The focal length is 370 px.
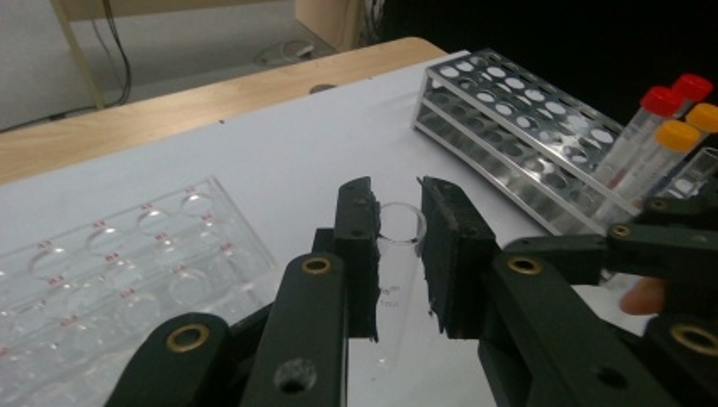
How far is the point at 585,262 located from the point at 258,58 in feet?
6.368

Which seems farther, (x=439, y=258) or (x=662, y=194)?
(x=662, y=194)

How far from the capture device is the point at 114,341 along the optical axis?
0.157 m

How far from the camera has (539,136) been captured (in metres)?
0.304

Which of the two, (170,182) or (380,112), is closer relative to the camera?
(170,182)

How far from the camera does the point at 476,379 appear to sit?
23.6cm

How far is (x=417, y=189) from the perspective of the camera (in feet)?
1.144

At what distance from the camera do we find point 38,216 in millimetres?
273

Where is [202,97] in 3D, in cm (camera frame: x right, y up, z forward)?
(-18.5, 12.6, 43.3)

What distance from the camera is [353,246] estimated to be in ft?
0.261

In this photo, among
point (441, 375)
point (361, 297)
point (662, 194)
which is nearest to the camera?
point (361, 297)

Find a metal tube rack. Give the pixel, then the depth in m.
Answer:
(508, 109), 0.330 m

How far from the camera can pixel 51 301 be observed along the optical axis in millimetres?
164

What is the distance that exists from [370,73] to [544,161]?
0.285m

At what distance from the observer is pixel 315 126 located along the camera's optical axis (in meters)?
0.392

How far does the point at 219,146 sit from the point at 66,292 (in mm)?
205

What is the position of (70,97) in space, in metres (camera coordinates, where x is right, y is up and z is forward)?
(-1.144, 0.421, 1.445)

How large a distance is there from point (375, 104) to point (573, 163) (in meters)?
0.228
